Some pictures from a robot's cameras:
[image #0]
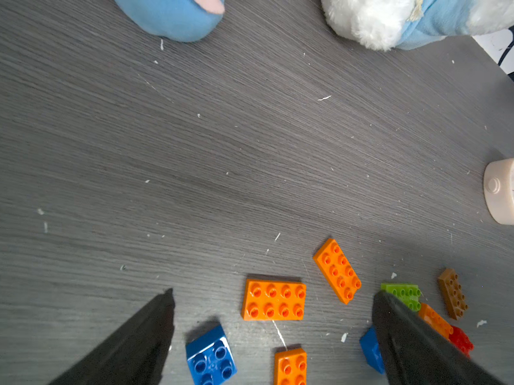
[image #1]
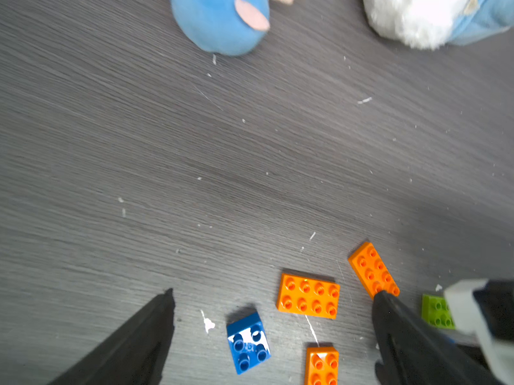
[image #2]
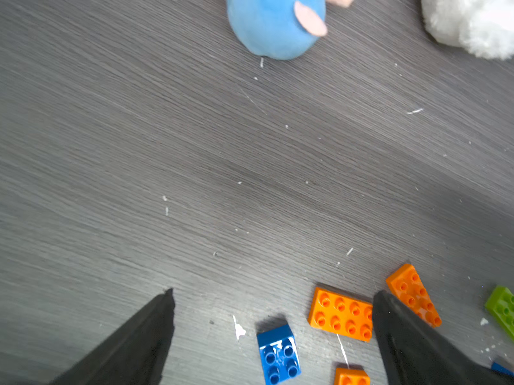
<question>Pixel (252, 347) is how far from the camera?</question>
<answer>7.9 inches</answer>
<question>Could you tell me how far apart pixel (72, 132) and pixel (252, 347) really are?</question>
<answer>9.3 inches</answer>
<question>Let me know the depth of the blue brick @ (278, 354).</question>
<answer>7.2 inches</answer>
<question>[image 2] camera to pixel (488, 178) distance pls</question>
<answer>9.9 inches</answer>
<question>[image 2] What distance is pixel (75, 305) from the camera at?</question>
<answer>7.2 inches</answer>
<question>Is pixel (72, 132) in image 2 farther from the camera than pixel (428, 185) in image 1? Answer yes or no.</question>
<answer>No</answer>
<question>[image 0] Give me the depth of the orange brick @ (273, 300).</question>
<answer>8.2 inches</answer>
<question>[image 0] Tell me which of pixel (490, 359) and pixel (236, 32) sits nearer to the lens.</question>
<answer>Pixel (236, 32)</answer>
